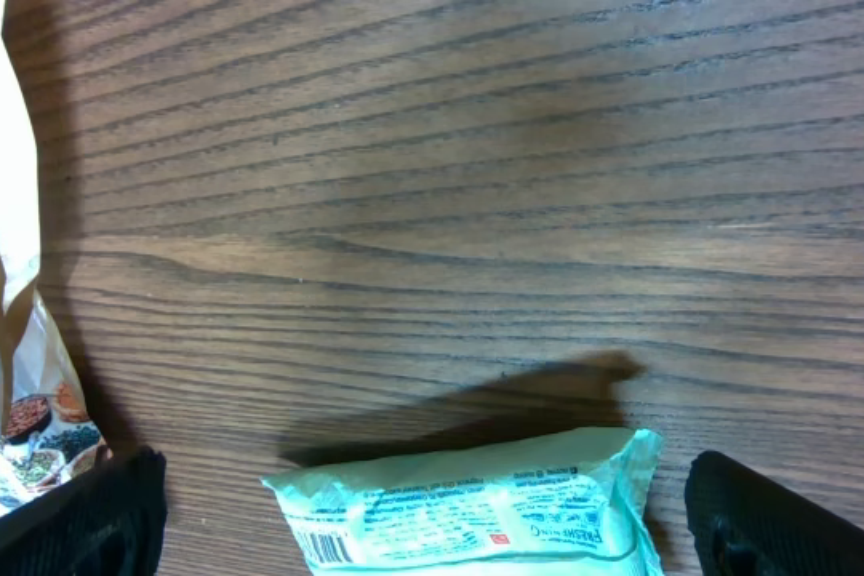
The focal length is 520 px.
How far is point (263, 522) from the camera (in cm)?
20.2
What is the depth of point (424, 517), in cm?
14.8
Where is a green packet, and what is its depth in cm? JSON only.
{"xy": [519, 509], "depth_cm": 14.0}
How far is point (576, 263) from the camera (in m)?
0.14
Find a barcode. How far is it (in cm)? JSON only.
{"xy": [324, 546], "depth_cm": 16.1}
